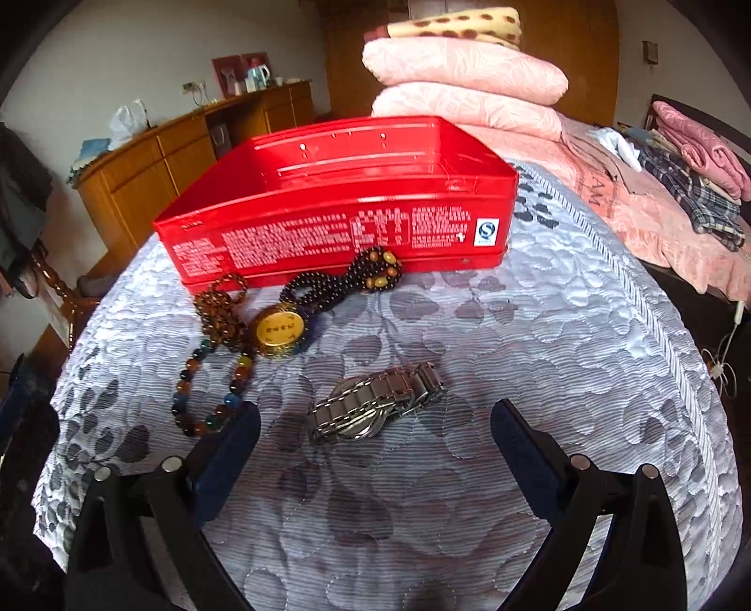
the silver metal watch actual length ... 6.4 cm
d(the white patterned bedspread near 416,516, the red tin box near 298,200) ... 16.3 cm
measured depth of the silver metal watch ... 11.8 cm
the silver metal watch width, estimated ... 2.4 cm
